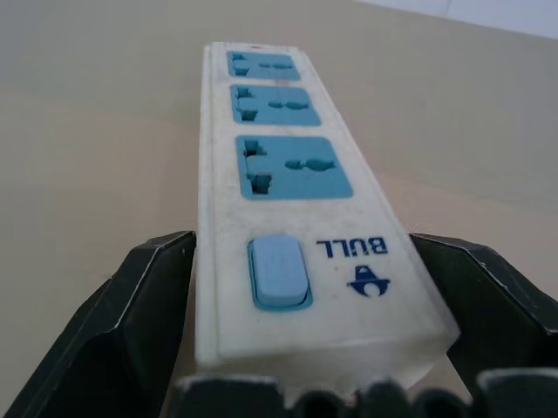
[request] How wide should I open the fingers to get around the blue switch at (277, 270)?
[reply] roughly 1.2cm
